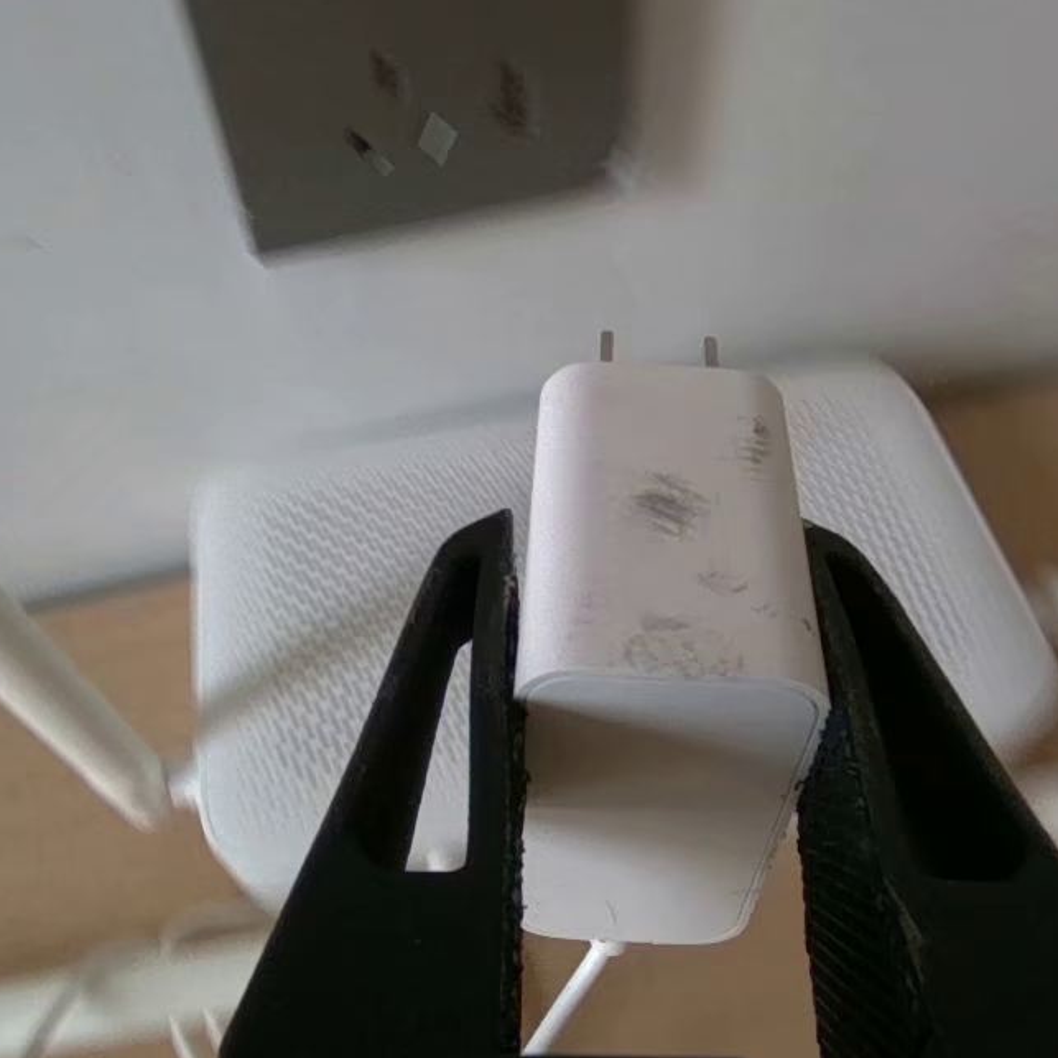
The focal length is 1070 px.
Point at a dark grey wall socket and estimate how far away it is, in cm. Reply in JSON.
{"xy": [417, 104], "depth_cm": 21.2}
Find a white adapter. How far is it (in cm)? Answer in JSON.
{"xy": [673, 693], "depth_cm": 9.9}
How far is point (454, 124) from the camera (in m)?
0.218
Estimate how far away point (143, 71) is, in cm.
20.1
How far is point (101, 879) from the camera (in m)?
0.289
